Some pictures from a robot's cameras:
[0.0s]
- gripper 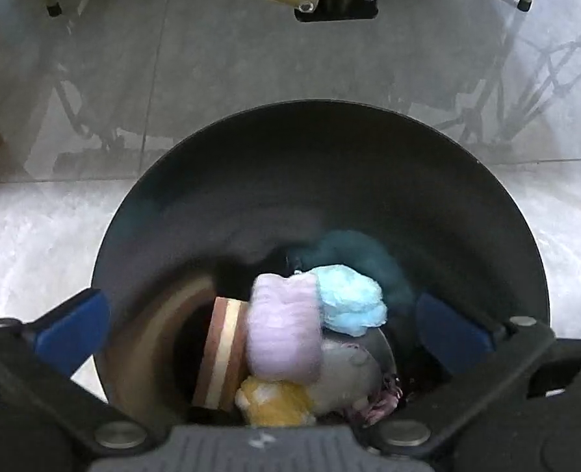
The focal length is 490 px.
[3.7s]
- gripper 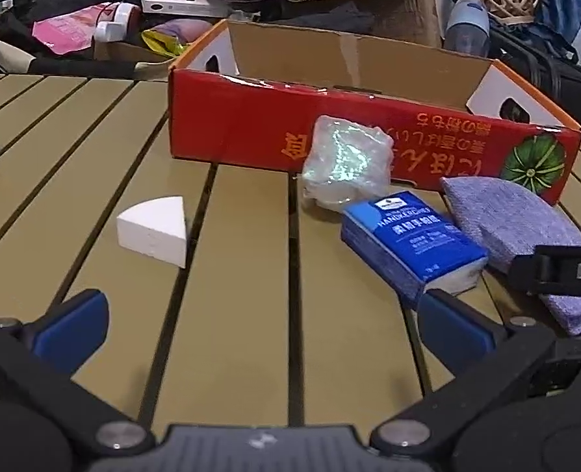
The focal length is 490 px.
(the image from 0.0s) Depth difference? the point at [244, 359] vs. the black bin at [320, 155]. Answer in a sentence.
Along the optical axis, the point at [244, 359] is offset behind the black bin at [320, 155] by 0.110 m.
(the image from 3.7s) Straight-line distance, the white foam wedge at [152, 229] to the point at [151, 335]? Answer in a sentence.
The vector from the white foam wedge at [152, 229] to the point at [151, 335] has a length of 0.065 m.
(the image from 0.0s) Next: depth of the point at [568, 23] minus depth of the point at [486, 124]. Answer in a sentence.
The point at [568, 23] sits deeper in the scene than the point at [486, 124], by 0.109 m.
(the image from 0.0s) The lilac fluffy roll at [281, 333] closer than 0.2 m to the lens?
no
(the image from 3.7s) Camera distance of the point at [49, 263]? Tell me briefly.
The depth of the point at [49, 263] is 0.250 m.
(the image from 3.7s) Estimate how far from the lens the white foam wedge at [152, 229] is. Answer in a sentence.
The z-distance from the camera to the white foam wedge at [152, 229] is 0.259 m.
